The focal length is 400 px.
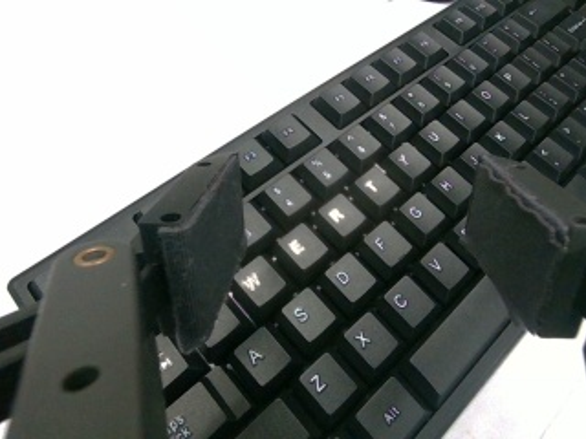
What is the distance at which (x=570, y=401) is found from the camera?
13.2 cm

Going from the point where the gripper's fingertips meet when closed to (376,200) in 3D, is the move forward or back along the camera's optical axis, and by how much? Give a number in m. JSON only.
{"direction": "forward", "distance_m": 0.039}

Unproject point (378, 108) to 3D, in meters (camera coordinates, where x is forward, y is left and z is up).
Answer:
(0.169, -0.037, 0.048)

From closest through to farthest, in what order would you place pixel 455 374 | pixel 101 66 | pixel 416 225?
pixel 455 374 → pixel 416 225 → pixel 101 66

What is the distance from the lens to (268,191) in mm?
147

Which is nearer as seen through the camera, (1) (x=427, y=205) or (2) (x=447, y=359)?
(2) (x=447, y=359)

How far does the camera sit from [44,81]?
0.199m

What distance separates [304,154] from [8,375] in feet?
0.390

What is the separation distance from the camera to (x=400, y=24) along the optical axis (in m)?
0.226

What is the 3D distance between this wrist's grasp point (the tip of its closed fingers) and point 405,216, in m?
0.045

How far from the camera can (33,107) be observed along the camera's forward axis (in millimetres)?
191

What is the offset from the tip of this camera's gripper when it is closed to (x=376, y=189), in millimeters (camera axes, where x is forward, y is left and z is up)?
(42, -17, 7)

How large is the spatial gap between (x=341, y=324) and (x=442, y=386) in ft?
0.120

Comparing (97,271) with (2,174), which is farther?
(2,174)

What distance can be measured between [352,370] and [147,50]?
0.186m

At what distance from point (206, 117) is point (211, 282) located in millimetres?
118

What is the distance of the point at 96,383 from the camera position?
0.175 ft

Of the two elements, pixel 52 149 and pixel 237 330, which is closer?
pixel 237 330

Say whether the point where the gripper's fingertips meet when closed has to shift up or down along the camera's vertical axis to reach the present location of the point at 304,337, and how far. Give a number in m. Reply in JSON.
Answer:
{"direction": "down", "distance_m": 0.042}

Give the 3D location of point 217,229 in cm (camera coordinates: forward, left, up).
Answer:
(9.4, 1.7, -0.2)

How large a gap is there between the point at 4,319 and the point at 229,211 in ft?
0.163

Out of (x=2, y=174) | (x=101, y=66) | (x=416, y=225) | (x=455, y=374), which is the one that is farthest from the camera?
(x=101, y=66)

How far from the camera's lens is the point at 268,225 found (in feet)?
0.464

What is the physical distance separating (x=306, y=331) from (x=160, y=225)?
0.065 m

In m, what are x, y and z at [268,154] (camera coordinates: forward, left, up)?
(0.155, 0.009, 0.025)

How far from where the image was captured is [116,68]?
0.205 metres

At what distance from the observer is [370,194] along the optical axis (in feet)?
0.482
